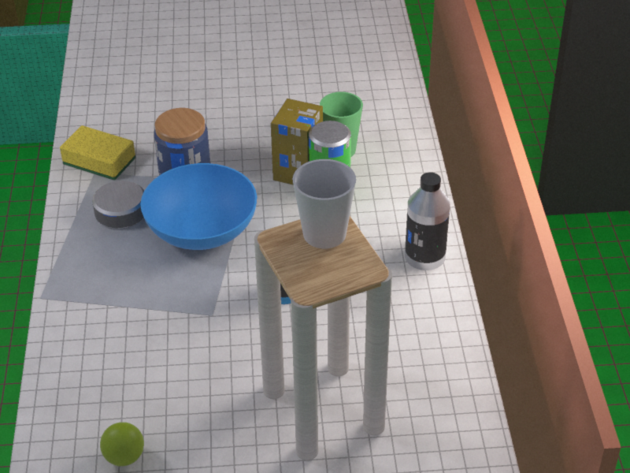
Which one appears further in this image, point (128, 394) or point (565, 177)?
point (565, 177)

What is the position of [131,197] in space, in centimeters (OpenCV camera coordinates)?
(-29.1, -6.2, 191.3)

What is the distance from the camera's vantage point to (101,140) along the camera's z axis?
2.017 m

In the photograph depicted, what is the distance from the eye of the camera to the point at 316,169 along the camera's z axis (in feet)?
4.738

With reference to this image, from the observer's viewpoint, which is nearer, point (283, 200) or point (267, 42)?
point (283, 200)

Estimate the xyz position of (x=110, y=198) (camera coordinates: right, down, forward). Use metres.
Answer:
(-0.324, -0.061, 1.912)

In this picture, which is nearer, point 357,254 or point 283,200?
point 357,254

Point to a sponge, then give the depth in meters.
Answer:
[98, 152], 1.994 meters

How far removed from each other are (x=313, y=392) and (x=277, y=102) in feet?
2.611

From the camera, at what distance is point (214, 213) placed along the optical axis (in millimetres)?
1930

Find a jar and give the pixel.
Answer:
[180, 139]

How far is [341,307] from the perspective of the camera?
1.589 metres

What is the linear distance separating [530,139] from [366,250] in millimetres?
1848

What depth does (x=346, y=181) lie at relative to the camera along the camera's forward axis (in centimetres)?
143.9

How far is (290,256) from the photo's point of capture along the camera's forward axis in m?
1.444

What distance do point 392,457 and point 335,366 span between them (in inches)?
6.30

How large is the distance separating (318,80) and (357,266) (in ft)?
2.758

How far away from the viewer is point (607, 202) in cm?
296.2

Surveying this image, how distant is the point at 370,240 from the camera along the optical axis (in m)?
1.887
